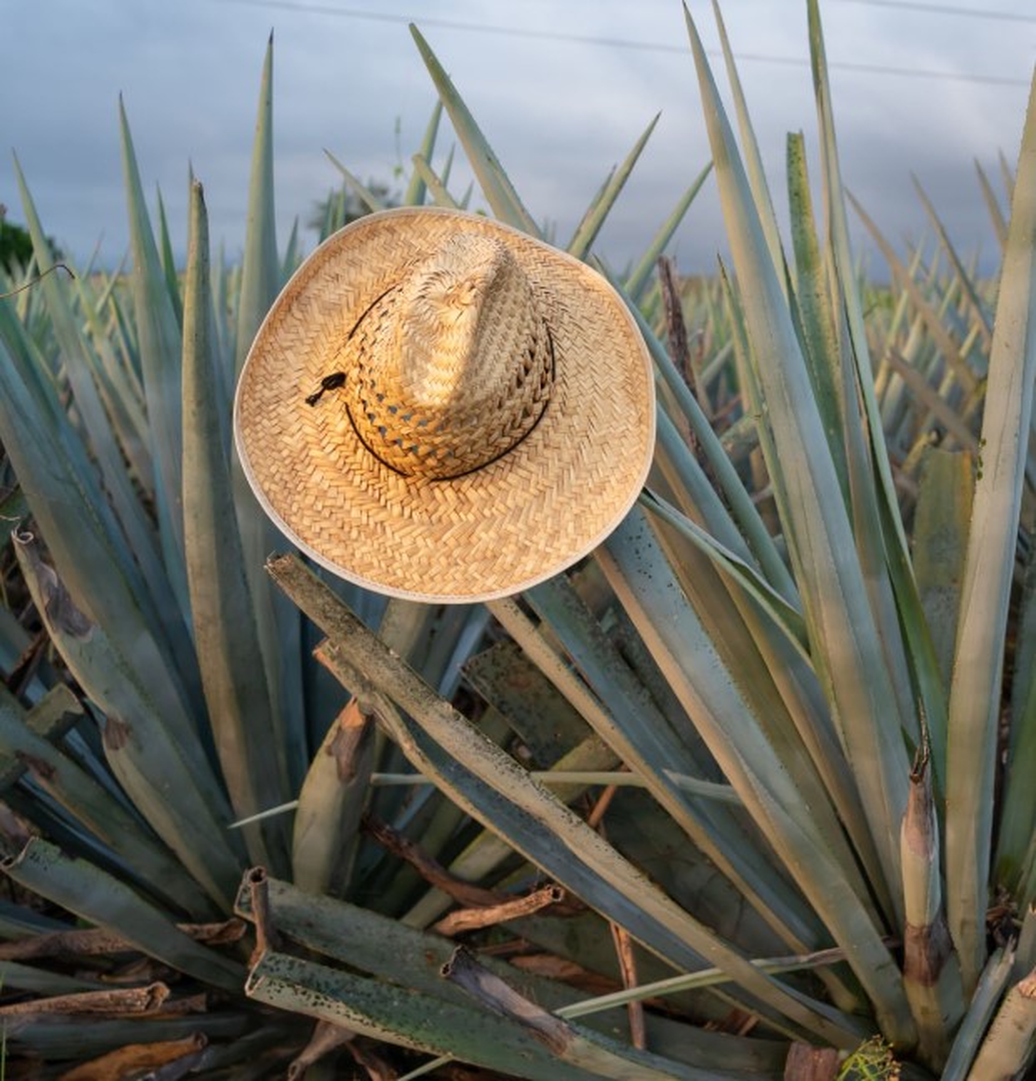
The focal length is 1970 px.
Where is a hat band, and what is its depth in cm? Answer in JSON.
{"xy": [461, 471], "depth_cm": 168.6}
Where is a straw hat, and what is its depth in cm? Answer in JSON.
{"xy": [444, 407], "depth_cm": 161.9}
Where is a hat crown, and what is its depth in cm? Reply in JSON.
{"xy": [451, 362], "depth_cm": 161.6}
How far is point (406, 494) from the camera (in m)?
1.69
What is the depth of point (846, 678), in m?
1.59
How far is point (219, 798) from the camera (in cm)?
192.7
